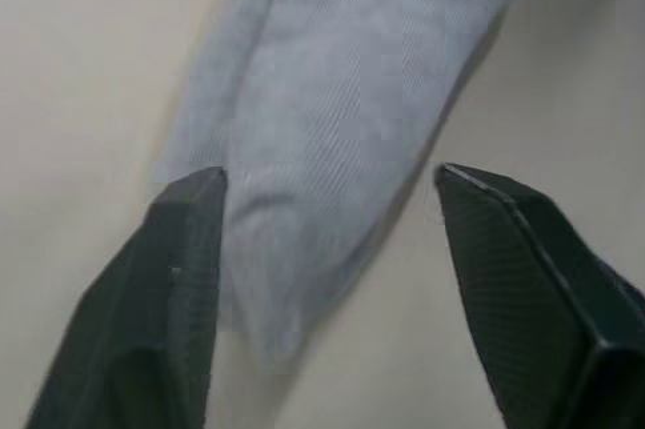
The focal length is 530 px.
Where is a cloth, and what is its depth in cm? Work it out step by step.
Location: (364, 0)
Endpoints: (207, 42), (421, 155)
Size in pixels = √((421 − 207)² + (155 − 42)²) = 242 px
True size ≈ 8.1 cm
Depth = focal length × true size ÷ size in pixels = 530 × 8.1 ÷ 242 = 17.7 cm
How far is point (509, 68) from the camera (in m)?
0.186
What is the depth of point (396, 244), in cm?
14.7
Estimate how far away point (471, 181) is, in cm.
8.5
